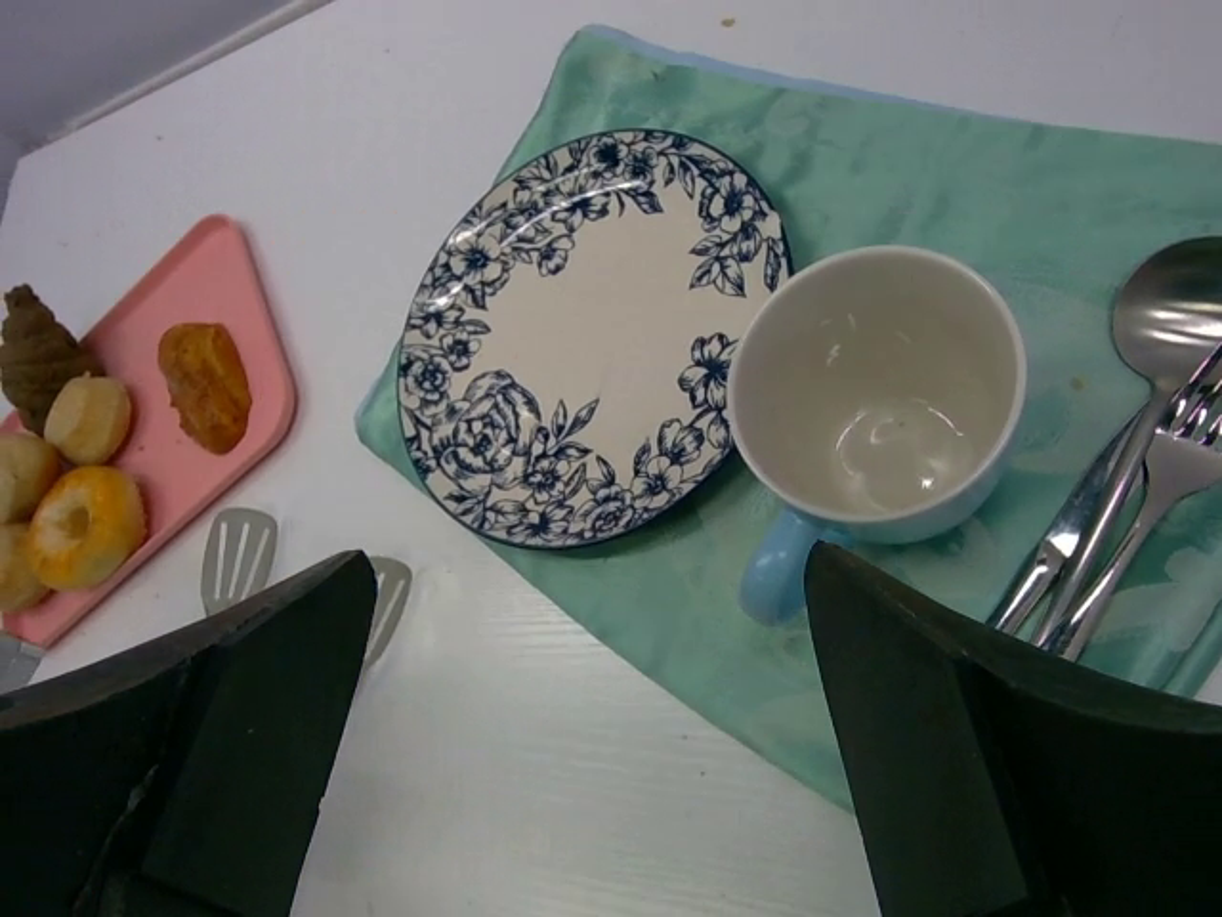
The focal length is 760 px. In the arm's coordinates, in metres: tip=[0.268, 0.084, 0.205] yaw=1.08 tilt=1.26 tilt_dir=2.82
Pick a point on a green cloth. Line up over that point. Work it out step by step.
Green cloth: at (1054, 211)
Spot straight below the gripper: (745, 622)
Gap right in the picture ≈ 0.114 m
Gap up in the picture ≈ 0.158 m
Picture right, in the arm's axes = (cos(yaw), sin(yaw)) = (cos(1.08), sin(1.08)) = (0.471, 0.882)
Picture up, in the arm's axes = (-sin(yaw), cos(yaw)) = (-0.882, 0.471)
Move = gap right * picture right + gap up * picture up = 0.114 * (0.471, 0.882) + 0.158 * (-0.882, 0.471) = (-0.086, 0.175) m
Target = tip + move = (0.268, 0.084) + (-0.086, 0.175) = (0.182, 0.259) m
Length of the move = sqrt((-0.086)^2 + 0.175^2) = 0.195 m
Lined up before the move (within 0.02 m)? 0.195 >= 0.02, so no
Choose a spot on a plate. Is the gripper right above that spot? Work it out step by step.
Plate: at (579, 314)
Spot straight below the gripper: (745, 622)
Gap right in the picture ≈ -0.097 m
Gap up in the picture ≈ 0.168 m
Picture right, in the arm's axes = (cos(yaw), sin(yaw)) = (cos(1.08), sin(1.08)) = (0.471, 0.882)
Picture up, in the arm's axes = (-sin(yaw), cos(yaw)) = (-0.882, 0.471)
Move = gap right * picture right + gap up * picture up = -0.097 * (0.471, 0.882) + 0.168 * (-0.882, 0.471) = (-0.194, -0.006) m
Target = tip + move = (0.268, 0.084) + (-0.194, -0.006) = (0.074, 0.078) m
Length of the move = sqrt((-0.194)^2 + (-0.006)^2) = 0.194 m
Lined up (within 0.02 m)? 0.194 >= 0.02, so no
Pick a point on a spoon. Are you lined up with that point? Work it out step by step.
Spoon: at (1169, 306)
Spot straight below the gripper: (745, 622)
Gap right in the picture ≈ 0.139 m
Gap up in the picture ≈ 0.106 m
Picture right, in the arm's axes = (cos(yaw), sin(yaw)) = (cos(1.08), sin(1.08)) = (0.471, 0.882)
Picture up, in the arm's axes = (-sin(yaw), cos(yaw)) = (-0.882, 0.471)
Move = gap right * picture right + gap up * picture up = 0.139 * (0.471, 0.882) + 0.106 * (-0.882, 0.471) = (-0.028, 0.173) m
Target = tip + move = (0.268, 0.084) + (-0.028, 0.173) = (0.240, 0.257) m
Length of the move = sqrt((-0.028)^2 + 0.173^2) = 0.175 m
Lined up (within 0.02 m)? 0.175 >= 0.02, so no
